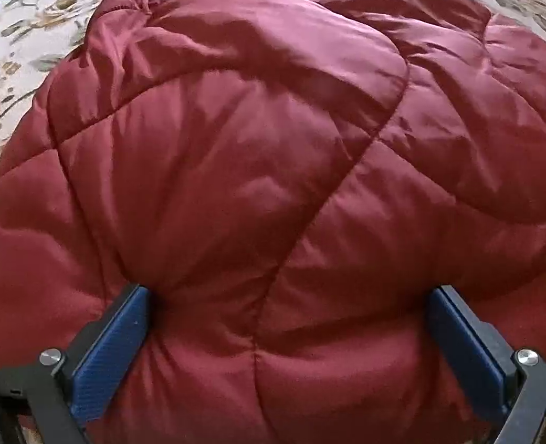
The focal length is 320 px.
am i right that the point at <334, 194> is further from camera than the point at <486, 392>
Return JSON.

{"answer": true}

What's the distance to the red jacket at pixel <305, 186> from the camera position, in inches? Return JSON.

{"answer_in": 4.1}

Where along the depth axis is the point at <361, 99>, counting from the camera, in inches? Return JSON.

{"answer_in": 4.7}

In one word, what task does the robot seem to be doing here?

Grasping

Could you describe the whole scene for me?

A shiny, dark red quilted item, like a puffer jacket or a padded blanket, fills most of the view. Two blue-padded gripper fingers press into it from the lower left and lower right. A pale patterned surface shows at the top corners.

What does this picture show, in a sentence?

A gripper with two blue-padded fingers is pressing into a puffy, dark red quilted item lying on a pale patterned surface.

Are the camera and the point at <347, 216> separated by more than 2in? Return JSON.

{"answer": true}

